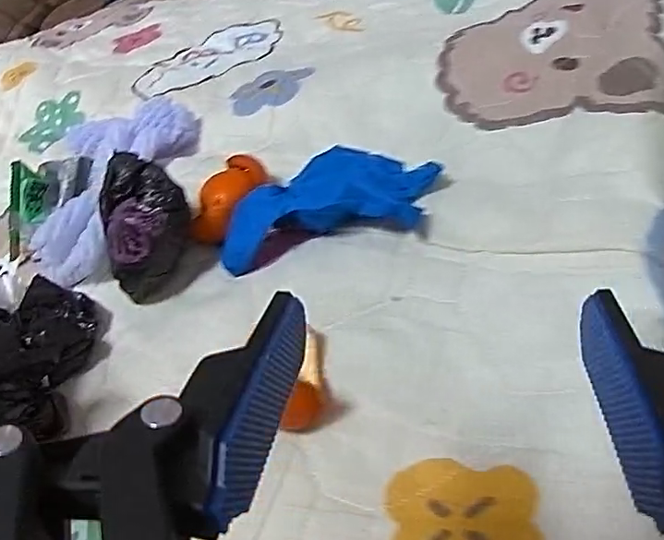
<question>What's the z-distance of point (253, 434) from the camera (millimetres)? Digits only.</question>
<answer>92</answer>
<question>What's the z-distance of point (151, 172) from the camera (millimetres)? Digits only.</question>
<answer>330</answer>
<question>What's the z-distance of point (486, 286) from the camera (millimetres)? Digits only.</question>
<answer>276</answer>
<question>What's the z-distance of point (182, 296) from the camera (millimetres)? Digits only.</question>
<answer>333</answer>
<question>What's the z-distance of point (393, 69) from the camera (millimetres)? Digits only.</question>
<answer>427</answer>
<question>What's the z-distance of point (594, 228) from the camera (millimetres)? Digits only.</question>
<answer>265</answer>
